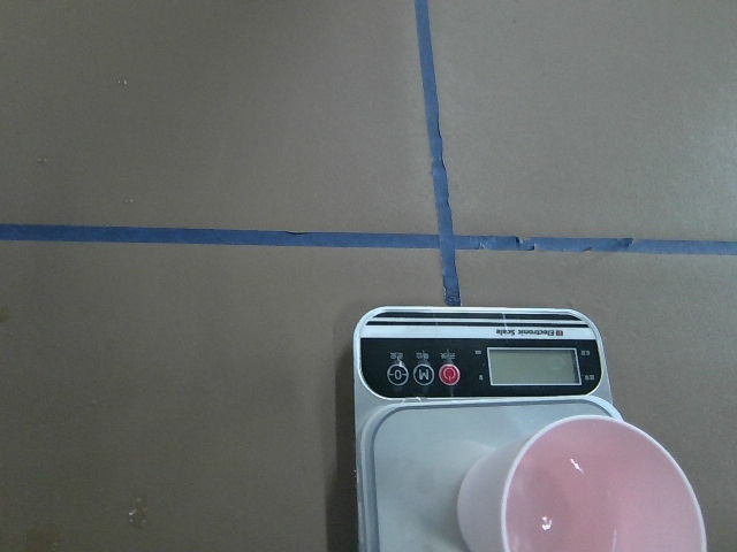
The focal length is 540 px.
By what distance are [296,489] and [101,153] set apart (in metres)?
0.234

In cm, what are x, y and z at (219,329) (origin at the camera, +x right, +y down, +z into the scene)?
(-8.6, 2.9, 30.9)

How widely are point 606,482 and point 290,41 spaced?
1.102ft

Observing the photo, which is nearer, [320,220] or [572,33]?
[320,220]

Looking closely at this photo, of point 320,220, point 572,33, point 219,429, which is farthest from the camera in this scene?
point 572,33

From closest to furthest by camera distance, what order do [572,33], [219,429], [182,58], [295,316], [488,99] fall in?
[219,429]
[295,316]
[182,58]
[488,99]
[572,33]

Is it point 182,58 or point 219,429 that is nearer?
point 219,429

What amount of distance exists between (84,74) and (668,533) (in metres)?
0.412

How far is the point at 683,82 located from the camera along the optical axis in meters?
0.422

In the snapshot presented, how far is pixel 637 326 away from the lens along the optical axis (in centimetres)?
35.0

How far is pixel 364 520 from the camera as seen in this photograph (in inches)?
10.27

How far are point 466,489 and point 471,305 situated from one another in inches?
4.78

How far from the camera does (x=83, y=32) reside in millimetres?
357

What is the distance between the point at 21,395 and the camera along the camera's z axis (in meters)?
0.284

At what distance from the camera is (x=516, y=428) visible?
282 mm

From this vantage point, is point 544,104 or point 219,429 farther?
point 544,104

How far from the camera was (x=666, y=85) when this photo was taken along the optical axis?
419 millimetres

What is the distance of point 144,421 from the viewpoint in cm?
28.9

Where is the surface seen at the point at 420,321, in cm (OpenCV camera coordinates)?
(3.0, 2.4, 30.7)

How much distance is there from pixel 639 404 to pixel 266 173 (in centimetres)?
27.7

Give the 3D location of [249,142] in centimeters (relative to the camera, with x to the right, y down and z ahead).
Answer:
(-7.8, -9.0, 35.0)

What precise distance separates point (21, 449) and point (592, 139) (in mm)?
409

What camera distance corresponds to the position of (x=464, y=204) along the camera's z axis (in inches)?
14.14
